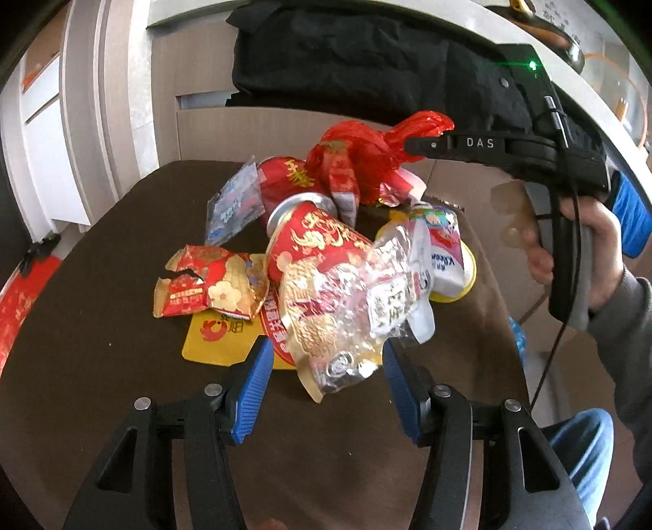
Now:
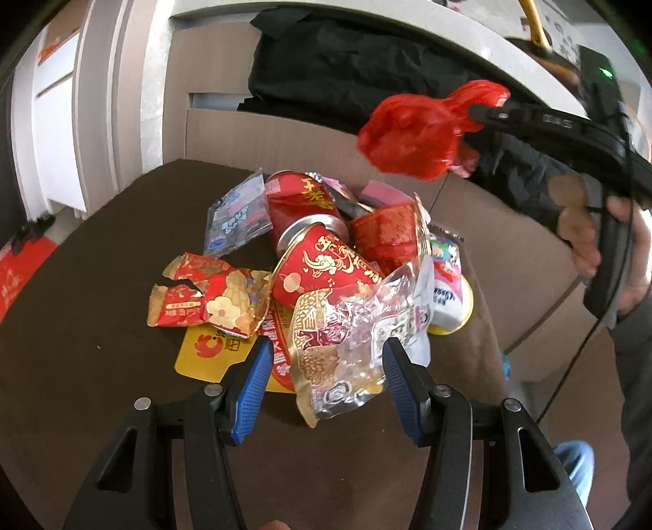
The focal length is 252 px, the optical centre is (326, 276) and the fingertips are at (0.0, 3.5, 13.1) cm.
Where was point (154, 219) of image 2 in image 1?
[155, 219]
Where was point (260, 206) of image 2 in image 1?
[253, 192]
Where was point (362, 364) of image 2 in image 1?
[361, 333]
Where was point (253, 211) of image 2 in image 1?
[247, 199]
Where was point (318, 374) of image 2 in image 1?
[316, 345]
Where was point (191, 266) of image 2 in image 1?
[191, 257]
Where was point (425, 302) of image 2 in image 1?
[423, 268]
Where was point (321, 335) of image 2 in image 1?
[314, 304]
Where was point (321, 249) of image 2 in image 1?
[308, 226]
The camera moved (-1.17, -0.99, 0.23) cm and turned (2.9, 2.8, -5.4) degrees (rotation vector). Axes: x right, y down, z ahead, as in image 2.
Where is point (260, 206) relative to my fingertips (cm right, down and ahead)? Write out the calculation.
In image 1: (253, 192)
Lens distortion: too large to triangulate
Depth by eye ≈ 23.3 cm
Right of the camera ≈ -6.5 cm
Down from the camera ≈ -6.9 cm
From the fingertips = (right, down, depth) - fingertips = (-6.5, -6.9, 23.3) - (0.0, 3.5, 13.1) = (-6.5, -10.4, 10.2) cm
Between the fingers? no
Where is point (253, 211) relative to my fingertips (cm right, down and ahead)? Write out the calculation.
In image 1: (247, 199)
Lens distortion: too large to triangulate
Depth by eye ≈ 23.2 cm
Right of the camera ≈ -7.1 cm
Down from the camera ≈ -6.3 cm
From the fingertips = (right, down, depth) - fingertips = (-7.1, -6.3, 23.2) - (0.0, 3.5, 13.1) = (-7.1, -9.8, 10.1) cm
Between the fingers? no
